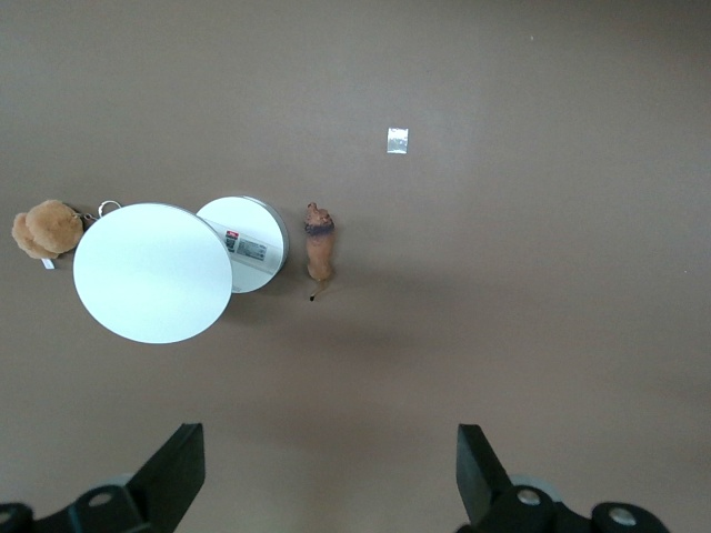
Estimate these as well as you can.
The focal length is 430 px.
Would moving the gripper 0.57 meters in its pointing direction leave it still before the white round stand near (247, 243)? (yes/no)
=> no
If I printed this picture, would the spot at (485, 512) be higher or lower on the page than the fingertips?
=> lower
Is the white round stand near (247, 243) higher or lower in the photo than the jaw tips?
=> higher
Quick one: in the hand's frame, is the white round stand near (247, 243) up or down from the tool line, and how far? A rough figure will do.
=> 0.06 meters up
